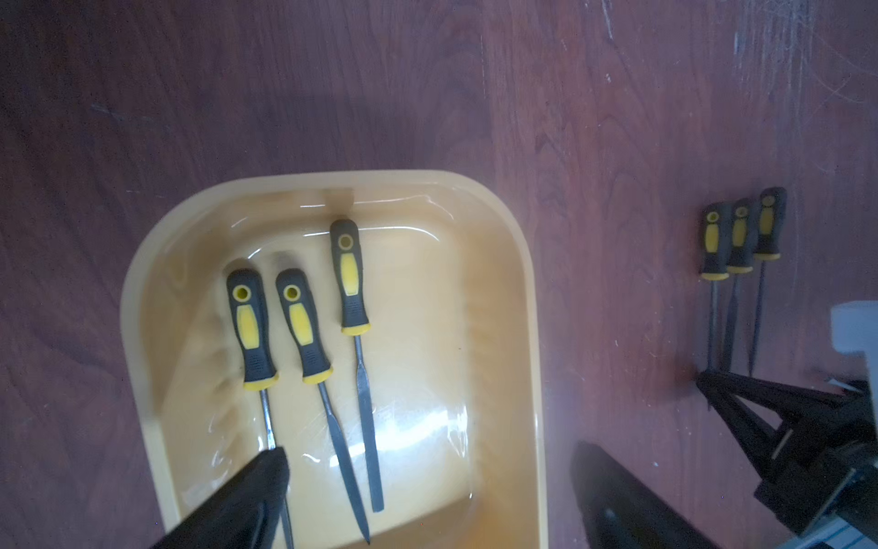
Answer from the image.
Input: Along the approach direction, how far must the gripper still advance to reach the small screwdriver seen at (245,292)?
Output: The gripper's remaining advance to be level with the small screwdriver seen at (245,292) is 83 millimetres.
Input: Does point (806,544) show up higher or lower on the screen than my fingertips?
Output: Point (806,544) is lower in the photo.
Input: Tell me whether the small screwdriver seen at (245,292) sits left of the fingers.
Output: Yes.
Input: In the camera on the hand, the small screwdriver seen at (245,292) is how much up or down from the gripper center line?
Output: In the eye-in-hand camera, the up/down gap between the gripper's aim and the small screwdriver seen at (245,292) is 9 millimetres up.
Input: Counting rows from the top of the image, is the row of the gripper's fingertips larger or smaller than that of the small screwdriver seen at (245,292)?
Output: The row number is larger for the gripper's fingertips.
